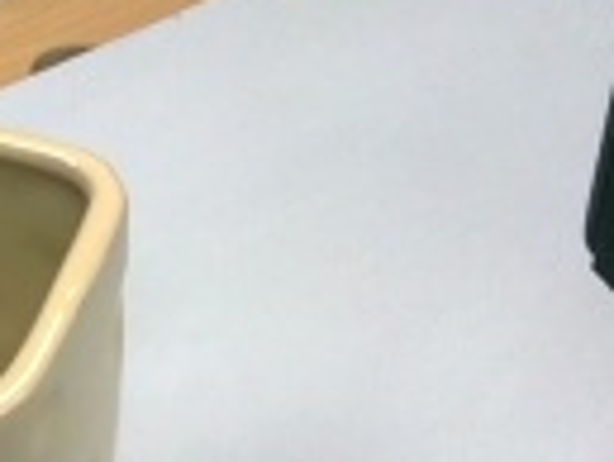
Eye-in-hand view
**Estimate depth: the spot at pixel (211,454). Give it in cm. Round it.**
30

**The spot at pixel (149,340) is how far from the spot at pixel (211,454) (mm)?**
46

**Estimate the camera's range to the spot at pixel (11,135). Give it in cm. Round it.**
21

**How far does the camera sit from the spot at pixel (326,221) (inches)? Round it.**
15

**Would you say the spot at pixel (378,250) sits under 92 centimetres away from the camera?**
Yes.

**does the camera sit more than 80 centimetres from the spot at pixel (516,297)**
No.

